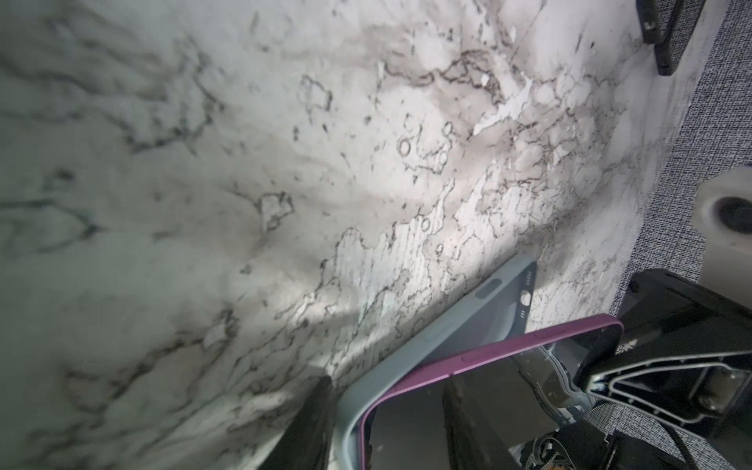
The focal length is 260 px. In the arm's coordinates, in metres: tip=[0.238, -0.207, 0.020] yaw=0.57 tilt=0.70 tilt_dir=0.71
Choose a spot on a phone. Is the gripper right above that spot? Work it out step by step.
Phone: at (466, 413)
Going straight down, the gripper lands at: (373, 381)
Gap right in the image ≈ 0.007 m
Gap up in the image ≈ 0.013 m (measured parallel to the ground, though from here the point appears below the landing spot)
Image right, in the arm's axes = (cos(yaw), sin(yaw)) = (cos(0.57), sin(0.57)) = (0.842, 0.540)
Image up, in the arm's axes = (-sin(yaw), cos(yaw)) = (-0.540, 0.842)
Move = gap right × image right + gap up × image up = 0.007 × (0.842, 0.540) + 0.013 × (-0.540, 0.842) = (-0.001, 0.015) m
New position = tip + move = (0.238, -0.207) + (-0.001, 0.015) = (0.237, -0.192) m
Distance to move = √((-0.001)² + 0.015²) = 0.015 m
Lined up (within 0.02 m)? 0.015 < 0.02, so yes
